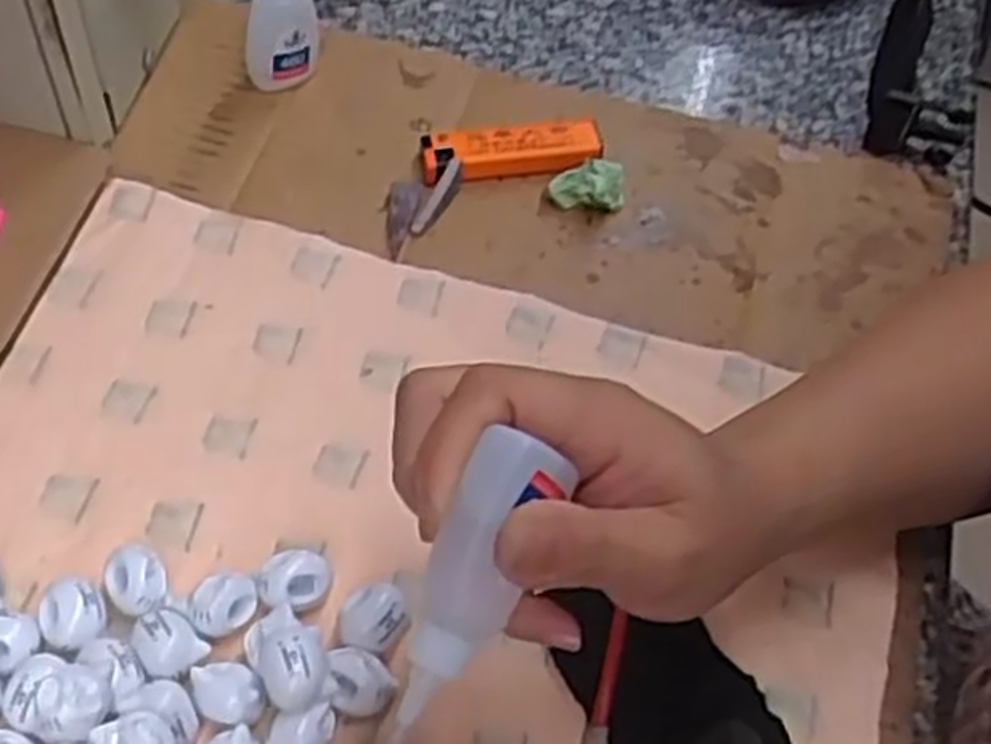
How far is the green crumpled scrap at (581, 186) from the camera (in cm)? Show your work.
Edge pixels: (547, 186), (625, 186)
True size ≈ 3.4 cm
Size in the image = 625 - 547 = 78 px
Focal length ≈ 1130 px
Depth = focal length * true size / size in the image = 1130 * 3.4 / 78 = 49.3 cm
